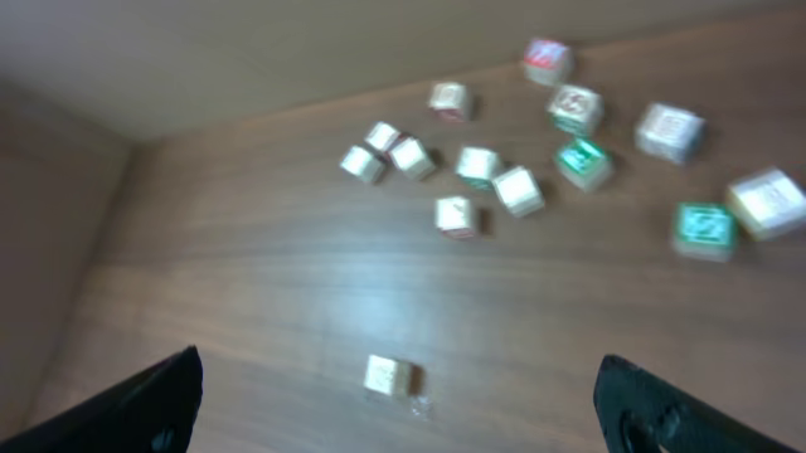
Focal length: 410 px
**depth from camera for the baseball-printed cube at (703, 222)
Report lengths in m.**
The z-distance from the camera to the baseball-printed cube at (703, 222) is 0.30 metres.

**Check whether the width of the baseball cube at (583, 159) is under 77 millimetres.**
Yes.

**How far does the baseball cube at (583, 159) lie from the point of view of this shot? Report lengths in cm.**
From where the picture was taken, the baseball cube at (583, 159) is about 36 centimetres away.

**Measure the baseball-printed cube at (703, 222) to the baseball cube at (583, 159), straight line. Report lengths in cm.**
The direct distance between the baseball-printed cube at (703, 222) and the baseball cube at (583, 159) works out to 10 centimetres.

